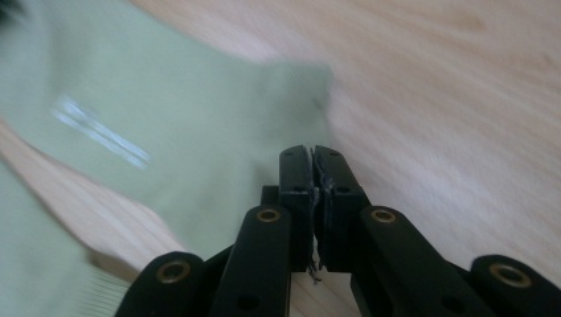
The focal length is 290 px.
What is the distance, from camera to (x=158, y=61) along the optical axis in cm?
13.6

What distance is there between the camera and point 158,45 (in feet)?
0.452

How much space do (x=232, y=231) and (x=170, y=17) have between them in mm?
109

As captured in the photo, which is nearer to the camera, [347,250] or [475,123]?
[347,250]

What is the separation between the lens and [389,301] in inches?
2.47

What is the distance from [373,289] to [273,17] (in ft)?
0.413

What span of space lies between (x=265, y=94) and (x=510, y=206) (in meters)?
0.113

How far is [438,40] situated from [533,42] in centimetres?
4.4

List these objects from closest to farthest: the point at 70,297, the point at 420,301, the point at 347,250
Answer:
the point at 420,301
the point at 347,250
the point at 70,297

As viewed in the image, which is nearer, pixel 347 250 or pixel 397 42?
pixel 347 250

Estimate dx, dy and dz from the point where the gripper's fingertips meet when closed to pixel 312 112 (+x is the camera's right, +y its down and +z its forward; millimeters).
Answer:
(6, -29, 16)

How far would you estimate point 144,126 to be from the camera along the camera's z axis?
0.424ft

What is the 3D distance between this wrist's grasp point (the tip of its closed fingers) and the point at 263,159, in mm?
21

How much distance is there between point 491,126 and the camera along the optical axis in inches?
4.92

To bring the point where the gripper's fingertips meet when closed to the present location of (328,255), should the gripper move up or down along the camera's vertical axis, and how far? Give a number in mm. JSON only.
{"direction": "down", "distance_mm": 19}

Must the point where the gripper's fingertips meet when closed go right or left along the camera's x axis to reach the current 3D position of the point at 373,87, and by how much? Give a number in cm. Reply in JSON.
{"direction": "right", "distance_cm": 3.4}

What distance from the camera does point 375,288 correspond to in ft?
0.225

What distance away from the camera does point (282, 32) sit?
138 mm

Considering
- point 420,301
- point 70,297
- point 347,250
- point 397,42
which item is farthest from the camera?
point 397,42

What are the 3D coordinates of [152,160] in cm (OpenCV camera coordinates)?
(-5.6, 0.1, 12.6)

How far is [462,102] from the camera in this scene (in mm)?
128

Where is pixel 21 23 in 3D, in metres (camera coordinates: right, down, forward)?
(-0.129, -0.069, 0.144)

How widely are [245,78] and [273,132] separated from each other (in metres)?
0.029

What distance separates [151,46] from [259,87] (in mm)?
57

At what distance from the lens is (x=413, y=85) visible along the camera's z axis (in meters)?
0.130

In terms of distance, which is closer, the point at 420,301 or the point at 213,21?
the point at 420,301

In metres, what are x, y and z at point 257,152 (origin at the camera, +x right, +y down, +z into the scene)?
(-0.010, -0.003, 0.125)
